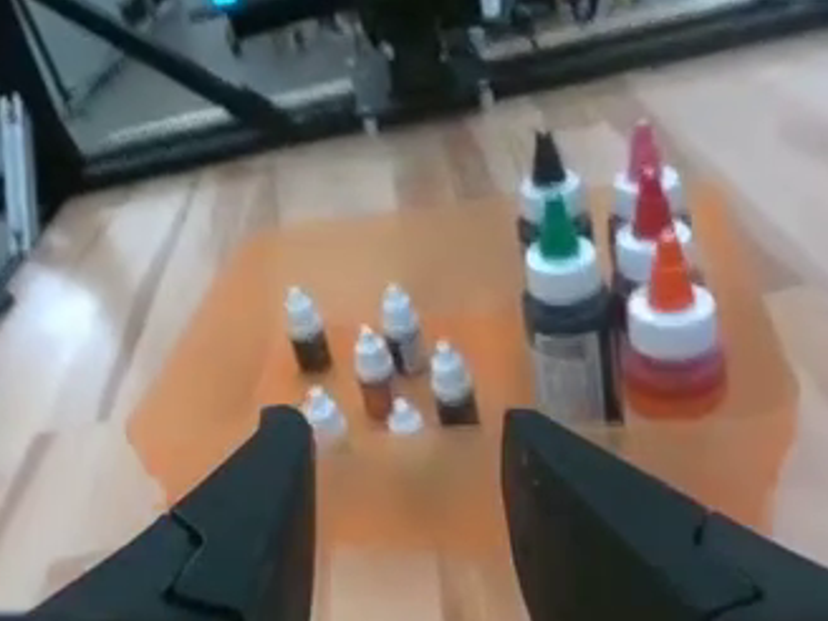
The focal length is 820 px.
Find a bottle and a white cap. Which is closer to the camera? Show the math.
Bottle: pixel (566, 296), depth ≈ 31.2 cm
White cap: pixel (374, 367), depth ≈ 39.4 cm
Depths: 31.2 < 39.4
Answer: bottle
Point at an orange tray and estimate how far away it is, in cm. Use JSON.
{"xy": [410, 493], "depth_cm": 31.4}
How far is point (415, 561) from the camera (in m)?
0.329
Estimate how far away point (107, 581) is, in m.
0.063
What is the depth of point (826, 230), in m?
0.441
